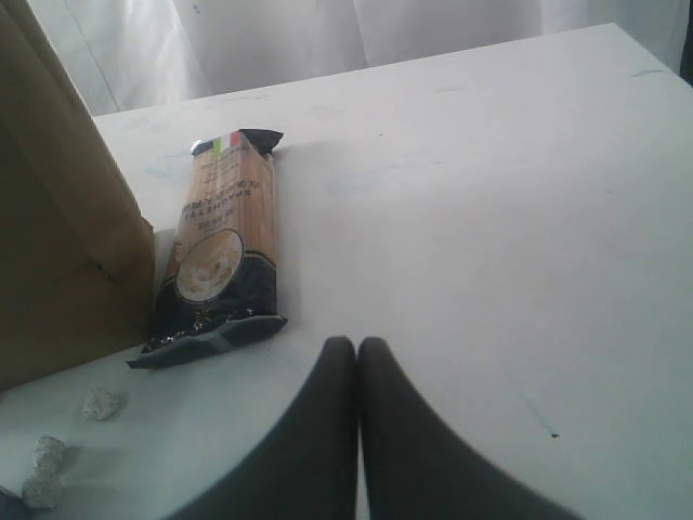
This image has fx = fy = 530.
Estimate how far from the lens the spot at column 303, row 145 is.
The camera is 56.9 cm from the spot at column 303, row 145.

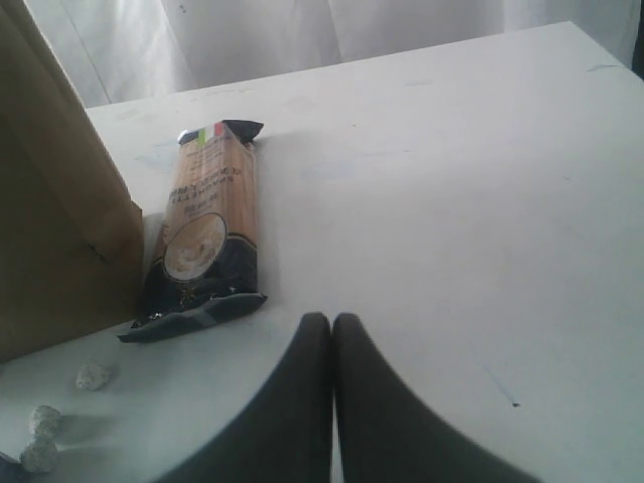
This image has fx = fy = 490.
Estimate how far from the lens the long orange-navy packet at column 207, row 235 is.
The camera is 37.2 cm from the long orange-navy packet at column 207, row 235.

